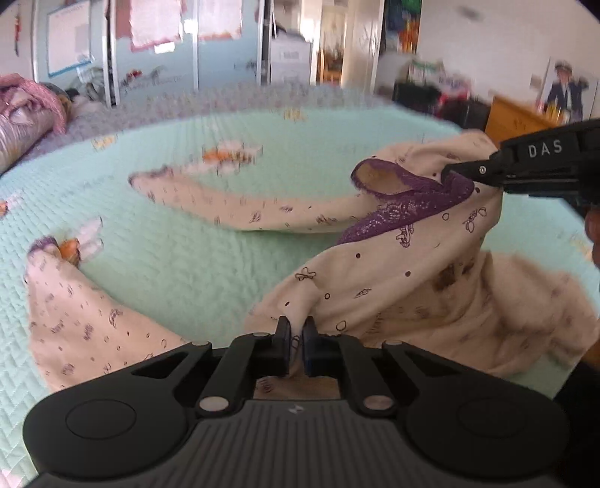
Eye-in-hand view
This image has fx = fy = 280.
depth to the point at <273, 26> - 171.8 centimetres
depth to the mint bee-print bedspread at <188, 270> - 27.2 centimetres
depth to the point at <210, 238> - 31.0 centimetres
depth to the point at <355, 162> - 50.3 centimetres
depth to the point at <486, 88> - 137.3 centimetres
